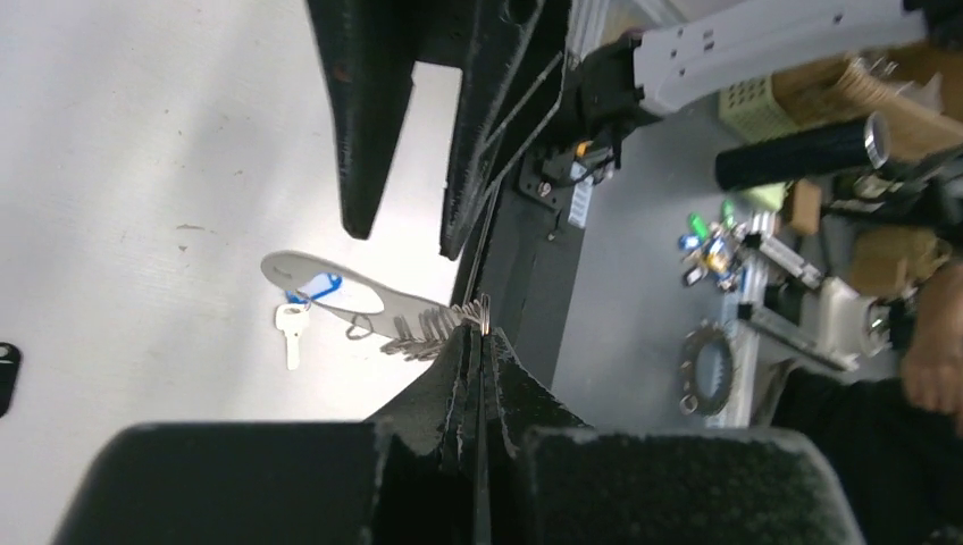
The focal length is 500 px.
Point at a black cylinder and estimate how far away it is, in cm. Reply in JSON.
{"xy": [834, 148], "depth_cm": 66.5}
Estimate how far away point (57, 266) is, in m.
0.322
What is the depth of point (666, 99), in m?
0.458
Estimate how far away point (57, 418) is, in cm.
31.9
